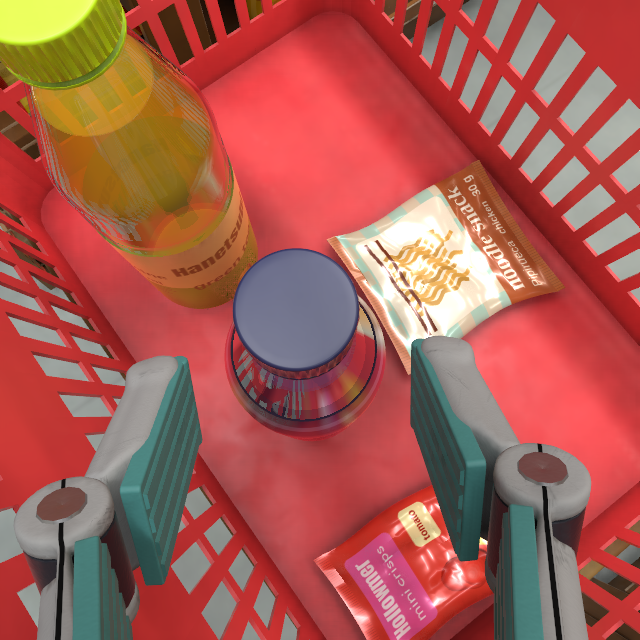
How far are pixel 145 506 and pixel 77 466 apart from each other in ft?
0.46

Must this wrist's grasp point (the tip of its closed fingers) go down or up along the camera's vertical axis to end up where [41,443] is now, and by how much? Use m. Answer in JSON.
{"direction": "down", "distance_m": 0.021}

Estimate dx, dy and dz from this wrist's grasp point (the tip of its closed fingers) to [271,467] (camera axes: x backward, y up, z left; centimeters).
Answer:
(-22.6, -6.5, 2.5)

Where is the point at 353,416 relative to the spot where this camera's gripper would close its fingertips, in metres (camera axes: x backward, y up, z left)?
(-0.096, -0.014, -0.016)

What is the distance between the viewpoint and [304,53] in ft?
1.37

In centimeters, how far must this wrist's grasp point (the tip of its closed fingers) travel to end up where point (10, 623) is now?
8.9

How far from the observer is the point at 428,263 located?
36.9cm

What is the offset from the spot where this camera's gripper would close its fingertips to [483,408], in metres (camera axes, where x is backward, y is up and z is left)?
(0.020, 0.006, -0.034)

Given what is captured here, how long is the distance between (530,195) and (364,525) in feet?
0.74

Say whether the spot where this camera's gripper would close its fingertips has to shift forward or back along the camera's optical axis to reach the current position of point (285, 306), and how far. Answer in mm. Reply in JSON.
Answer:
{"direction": "forward", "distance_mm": 26}

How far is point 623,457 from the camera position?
1.183 feet

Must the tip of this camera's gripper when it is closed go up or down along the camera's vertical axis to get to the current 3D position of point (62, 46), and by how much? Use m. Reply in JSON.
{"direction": "up", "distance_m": 0.094}

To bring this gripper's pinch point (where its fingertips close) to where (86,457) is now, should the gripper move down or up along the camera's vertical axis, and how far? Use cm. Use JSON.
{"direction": "down", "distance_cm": 3.1}

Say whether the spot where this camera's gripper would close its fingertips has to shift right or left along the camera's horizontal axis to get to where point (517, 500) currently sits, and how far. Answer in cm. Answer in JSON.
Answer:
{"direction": "right", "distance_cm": 3.4}

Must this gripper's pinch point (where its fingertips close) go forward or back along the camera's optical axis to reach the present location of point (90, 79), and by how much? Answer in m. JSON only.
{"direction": "forward", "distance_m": 0.038}

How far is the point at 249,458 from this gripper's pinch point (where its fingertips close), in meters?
0.24

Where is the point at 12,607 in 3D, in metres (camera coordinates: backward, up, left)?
(-0.151, -0.072, 0.077)

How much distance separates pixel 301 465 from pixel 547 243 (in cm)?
20.9

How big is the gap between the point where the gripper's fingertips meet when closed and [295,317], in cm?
3.4

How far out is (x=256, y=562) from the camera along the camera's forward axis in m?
0.33
